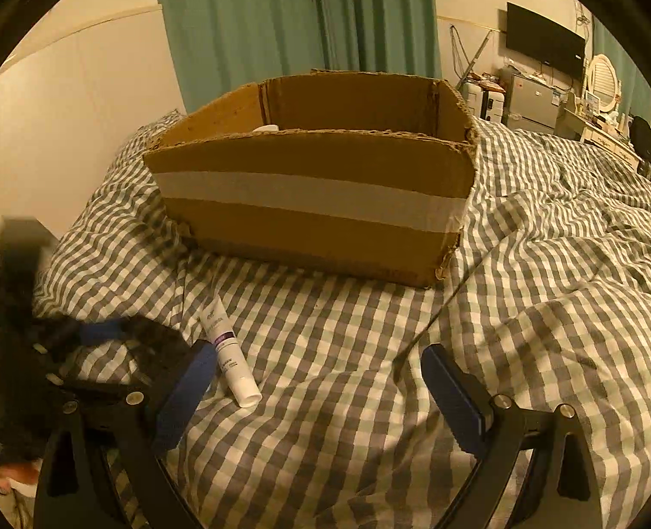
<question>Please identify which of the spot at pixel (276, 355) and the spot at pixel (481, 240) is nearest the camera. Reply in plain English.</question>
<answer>Going with the spot at pixel (276, 355).</answer>
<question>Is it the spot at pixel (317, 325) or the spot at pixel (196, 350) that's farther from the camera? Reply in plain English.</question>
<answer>The spot at pixel (317, 325) is the farther one.</answer>
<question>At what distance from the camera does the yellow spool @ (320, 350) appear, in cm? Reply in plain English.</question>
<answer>I can't tell, because I don't see any yellow spool.</answer>
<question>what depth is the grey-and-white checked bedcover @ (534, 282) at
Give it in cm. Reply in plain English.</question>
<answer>The camera is 18.8 cm from the grey-and-white checked bedcover @ (534, 282).</answer>
